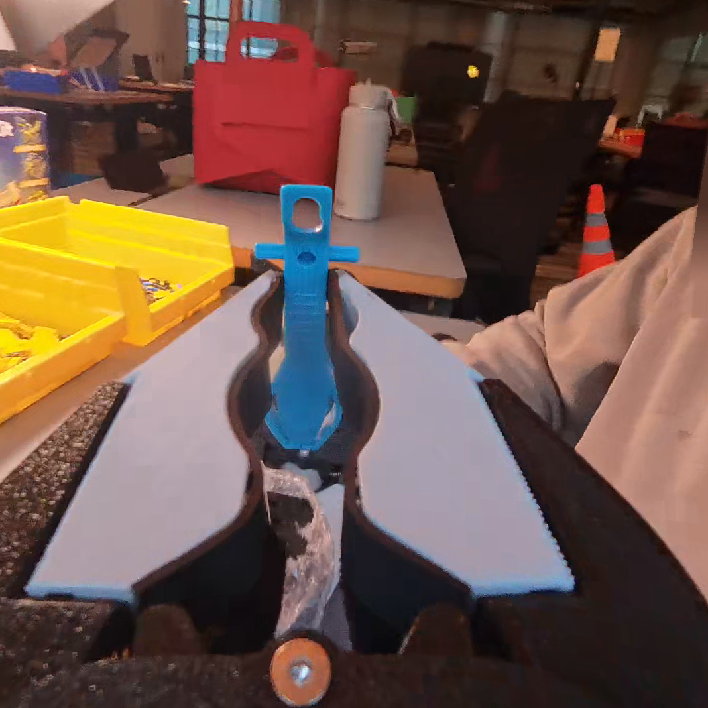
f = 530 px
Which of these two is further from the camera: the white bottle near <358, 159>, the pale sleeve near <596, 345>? white bottle
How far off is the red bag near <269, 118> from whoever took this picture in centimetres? 106.3
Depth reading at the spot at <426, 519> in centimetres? 7.4
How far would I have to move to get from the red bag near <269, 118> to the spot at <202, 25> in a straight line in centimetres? 431.1
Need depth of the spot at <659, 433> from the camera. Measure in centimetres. 32.0
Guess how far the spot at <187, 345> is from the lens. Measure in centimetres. 10.4
